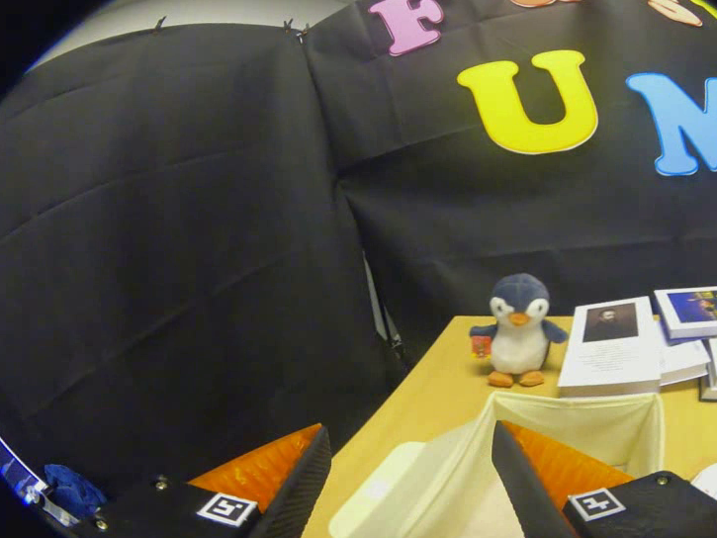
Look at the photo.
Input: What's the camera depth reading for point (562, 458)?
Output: about 8.2cm
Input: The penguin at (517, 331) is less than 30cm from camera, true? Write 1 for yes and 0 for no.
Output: 0
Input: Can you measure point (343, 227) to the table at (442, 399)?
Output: about 68.1cm
